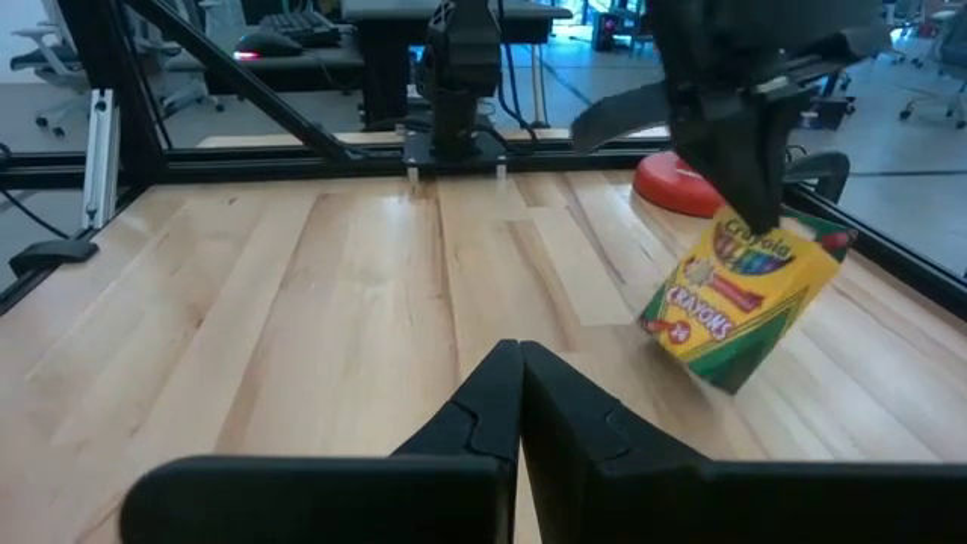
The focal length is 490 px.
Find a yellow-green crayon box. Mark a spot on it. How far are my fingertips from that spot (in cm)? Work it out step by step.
Where the fingertips would meet: pixel (526, 358), depth ≈ 10.9 cm
Yellow-green crayon box: pixel (736, 292), depth ≈ 28.4 cm
Ahead = object depth - fingertip depth = 28.4 - 10.9 = 17.5 cm
Right of the fingertips ≈ 14.0 cm
Down from the fingertips ≈ -0.9 cm
Total distance = sqrt(ahead^2 + right^2 + down^2) = sqrt(17.5^2 + 14.0^2 + (-0.9)^2) = 22.4 cm
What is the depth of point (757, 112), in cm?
26.8
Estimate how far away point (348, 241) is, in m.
0.463
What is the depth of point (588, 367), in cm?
32.3
